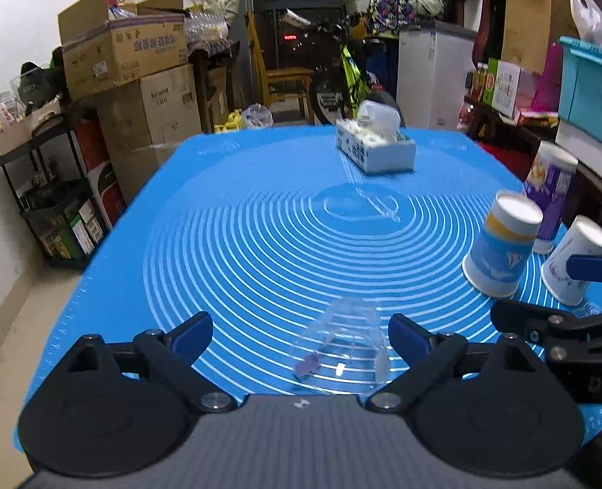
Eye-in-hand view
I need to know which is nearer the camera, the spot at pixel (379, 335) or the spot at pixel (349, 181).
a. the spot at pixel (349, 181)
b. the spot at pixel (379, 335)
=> b
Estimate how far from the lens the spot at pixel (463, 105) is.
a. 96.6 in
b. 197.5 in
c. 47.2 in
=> c
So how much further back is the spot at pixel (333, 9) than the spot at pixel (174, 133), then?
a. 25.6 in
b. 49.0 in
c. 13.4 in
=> b
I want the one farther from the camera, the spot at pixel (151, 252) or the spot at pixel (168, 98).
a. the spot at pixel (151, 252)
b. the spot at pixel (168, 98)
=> b
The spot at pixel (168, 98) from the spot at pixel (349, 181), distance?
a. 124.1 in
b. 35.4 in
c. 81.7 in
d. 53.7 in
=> b
